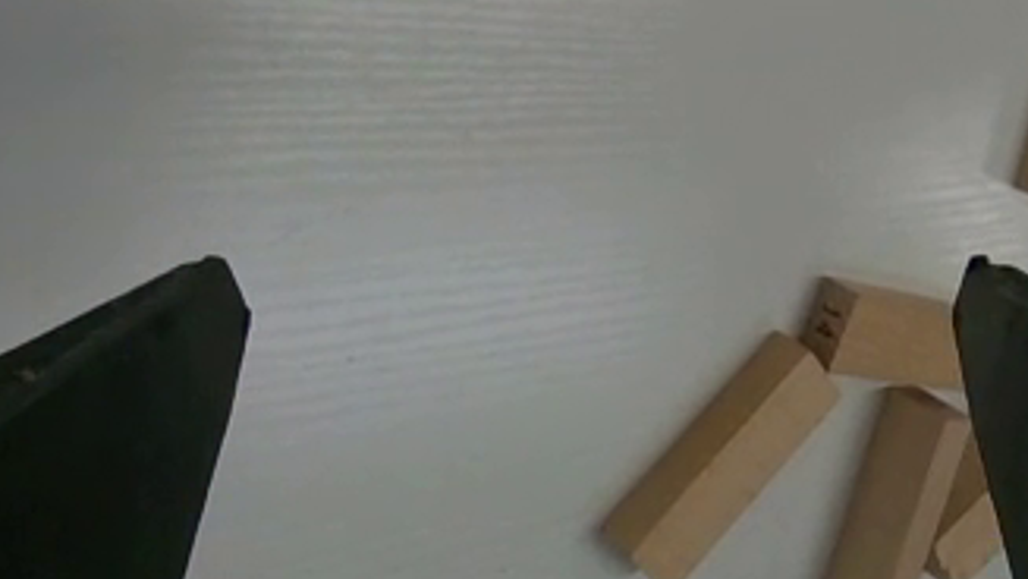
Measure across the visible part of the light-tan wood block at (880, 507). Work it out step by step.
Physical size ≈ 2.9 cm
Endpoints: (849, 497), (939, 526)
Size in pixels = sqrt((939 - 849)^2 + (526 - 497)^2) = 95 px
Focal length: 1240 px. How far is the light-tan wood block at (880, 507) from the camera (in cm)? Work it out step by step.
Distance from the camera = focal length * physical size / size in pixels = 1240 * 2.9 / 95 = 37.9 cm
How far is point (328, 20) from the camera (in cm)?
25.1
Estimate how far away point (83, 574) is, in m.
0.108
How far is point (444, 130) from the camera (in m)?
0.273
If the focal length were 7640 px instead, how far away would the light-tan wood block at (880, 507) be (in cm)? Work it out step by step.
Distance from the camera = focal length * physical size / size in pixels = 7640 * 2.9 / 95 = 233.2 cm
